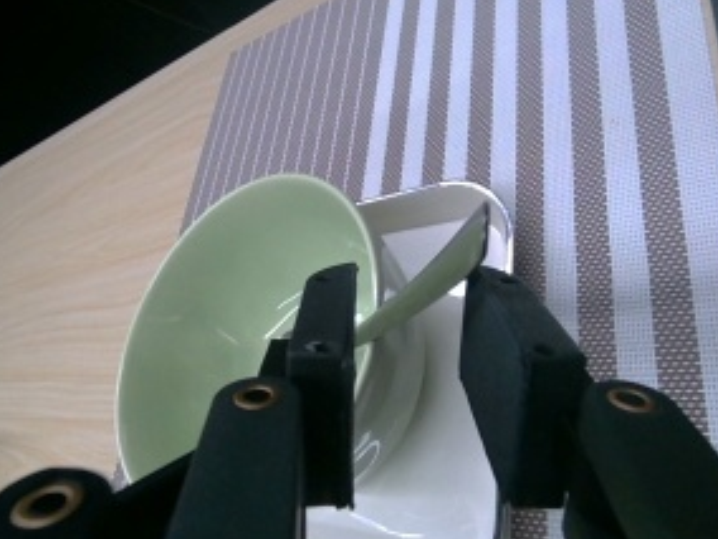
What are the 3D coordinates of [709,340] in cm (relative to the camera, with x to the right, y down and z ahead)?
(10.3, 2.1, 16.1)

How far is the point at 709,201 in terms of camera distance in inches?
6.94

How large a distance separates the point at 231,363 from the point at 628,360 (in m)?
0.154

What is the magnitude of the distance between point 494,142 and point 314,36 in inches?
7.14

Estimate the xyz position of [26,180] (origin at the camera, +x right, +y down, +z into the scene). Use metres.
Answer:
(-0.373, -0.100, 0.611)

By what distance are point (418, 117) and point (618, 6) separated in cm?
9.7

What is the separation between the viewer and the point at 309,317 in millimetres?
85

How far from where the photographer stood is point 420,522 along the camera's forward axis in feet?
0.623

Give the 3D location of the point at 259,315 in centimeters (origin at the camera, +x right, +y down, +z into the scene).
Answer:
(-4.4, 2.0, 24.1)

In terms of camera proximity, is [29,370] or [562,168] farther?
[29,370]

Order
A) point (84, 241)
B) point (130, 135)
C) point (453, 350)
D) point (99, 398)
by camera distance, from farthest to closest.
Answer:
point (130, 135) → point (84, 241) → point (99, 398) → point (453, 350)

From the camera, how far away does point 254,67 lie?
395 millimetres

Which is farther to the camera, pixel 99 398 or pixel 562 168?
pixel 99 398

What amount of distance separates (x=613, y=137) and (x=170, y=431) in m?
0.200

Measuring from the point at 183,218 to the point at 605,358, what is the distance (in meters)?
0.285

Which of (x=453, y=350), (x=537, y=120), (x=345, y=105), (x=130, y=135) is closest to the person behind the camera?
(x=453, y=350)

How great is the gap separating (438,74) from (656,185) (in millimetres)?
128

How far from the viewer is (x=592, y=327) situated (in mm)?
183

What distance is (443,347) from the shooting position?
211 millimetres

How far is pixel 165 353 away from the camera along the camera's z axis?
0.224 metres

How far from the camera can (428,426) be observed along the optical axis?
202 millimetres

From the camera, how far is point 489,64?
0.258 meters

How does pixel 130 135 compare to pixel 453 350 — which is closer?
pixel 453 350
